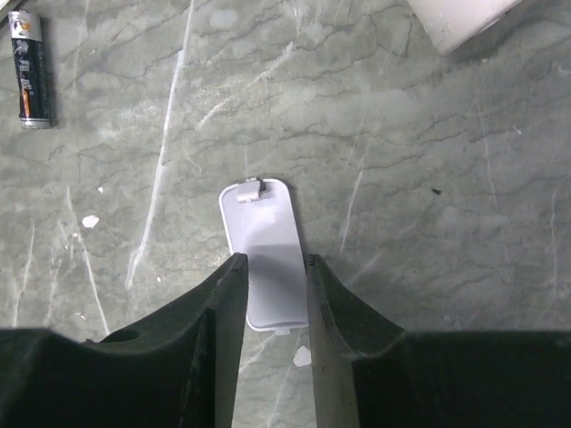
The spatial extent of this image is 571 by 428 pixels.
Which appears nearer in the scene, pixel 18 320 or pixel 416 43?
pixel 416 43

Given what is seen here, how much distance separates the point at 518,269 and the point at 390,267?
0.045 metres

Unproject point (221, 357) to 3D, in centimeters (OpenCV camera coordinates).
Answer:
(-1.6, 3.5, 9.6)

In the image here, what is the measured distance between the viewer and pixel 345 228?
0.147m

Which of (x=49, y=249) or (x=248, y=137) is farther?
(x=49, y=249)

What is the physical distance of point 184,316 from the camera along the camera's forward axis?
0.086m

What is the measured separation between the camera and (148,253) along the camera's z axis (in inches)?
6.52

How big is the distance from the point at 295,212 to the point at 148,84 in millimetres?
73

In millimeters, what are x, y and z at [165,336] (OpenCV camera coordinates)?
(-22, 23, 73)

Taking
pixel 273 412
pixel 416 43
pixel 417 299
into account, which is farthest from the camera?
pixel 273 412

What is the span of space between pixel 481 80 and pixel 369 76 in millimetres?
36

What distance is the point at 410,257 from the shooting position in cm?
14.5

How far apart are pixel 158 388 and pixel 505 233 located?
12.8 centimetres

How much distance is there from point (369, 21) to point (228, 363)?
0.115 m

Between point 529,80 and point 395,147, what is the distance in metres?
0.046

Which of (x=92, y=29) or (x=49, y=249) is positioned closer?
(x=92, y=29)

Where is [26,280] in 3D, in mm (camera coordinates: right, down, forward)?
(-119, 30, 181)

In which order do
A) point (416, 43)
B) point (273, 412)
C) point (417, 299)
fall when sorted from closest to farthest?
1. point (416, 43)
2. point (417, 299)
3. point (273, 412)

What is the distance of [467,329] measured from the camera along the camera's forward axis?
148 millimetres

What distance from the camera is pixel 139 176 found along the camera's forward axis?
0.158 metres

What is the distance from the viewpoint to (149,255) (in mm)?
166

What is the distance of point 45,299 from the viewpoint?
0.182 m

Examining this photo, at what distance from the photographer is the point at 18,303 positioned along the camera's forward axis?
0.185 metres
